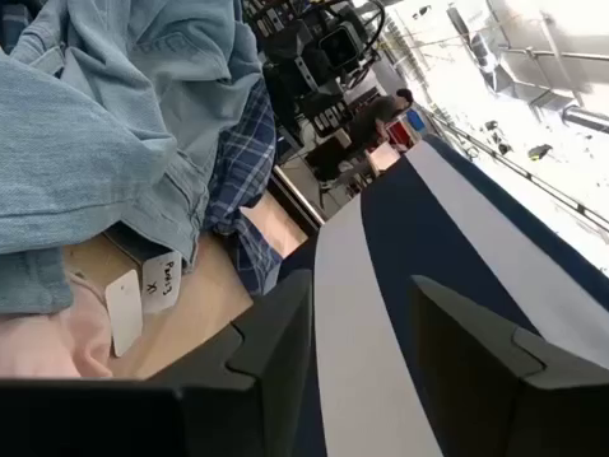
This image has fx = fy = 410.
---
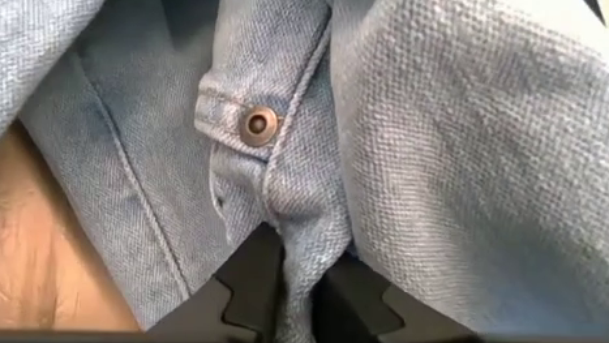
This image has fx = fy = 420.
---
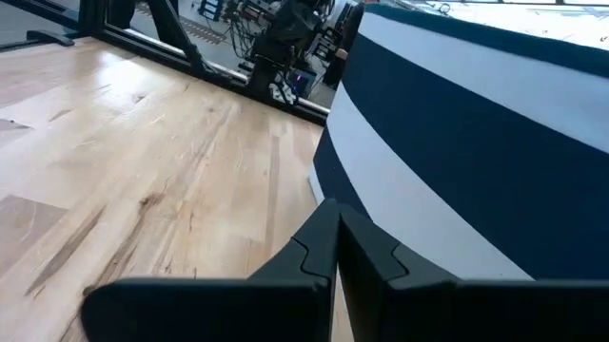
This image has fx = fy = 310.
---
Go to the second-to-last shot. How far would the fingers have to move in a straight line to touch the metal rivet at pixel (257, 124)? Roughly 36 millimeters.
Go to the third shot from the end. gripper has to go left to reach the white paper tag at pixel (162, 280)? Yes.
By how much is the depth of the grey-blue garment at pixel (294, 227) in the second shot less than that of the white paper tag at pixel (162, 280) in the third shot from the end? 225 millimeters.
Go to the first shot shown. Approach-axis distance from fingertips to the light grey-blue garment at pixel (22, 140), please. Roughly 92 millimeters.
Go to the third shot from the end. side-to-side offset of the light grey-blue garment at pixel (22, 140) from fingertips Left: 144 millimeters.
